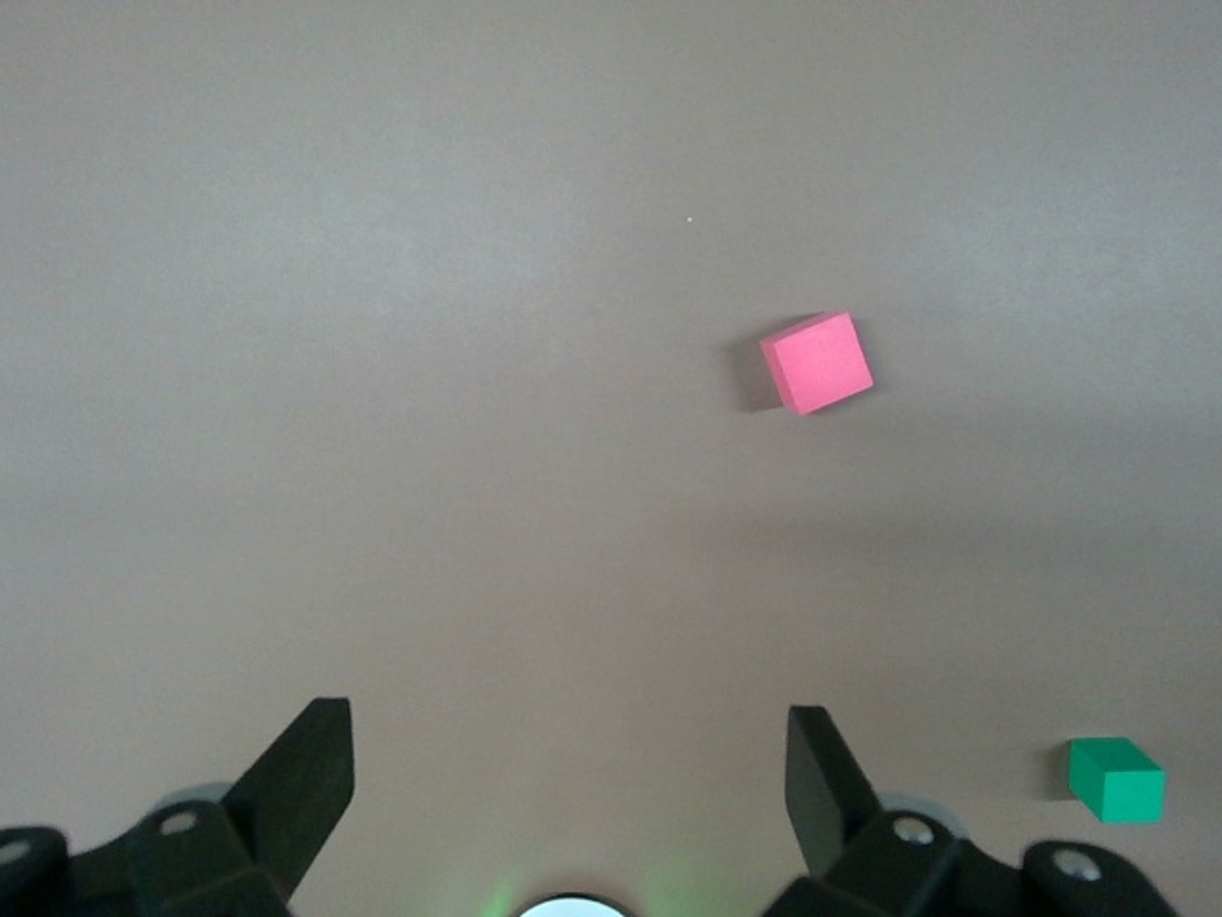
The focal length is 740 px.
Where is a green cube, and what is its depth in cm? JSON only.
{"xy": [1117, 782], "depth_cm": 62.1}
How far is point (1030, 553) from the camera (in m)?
0.63
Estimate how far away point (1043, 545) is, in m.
0.63
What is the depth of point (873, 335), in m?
0.60
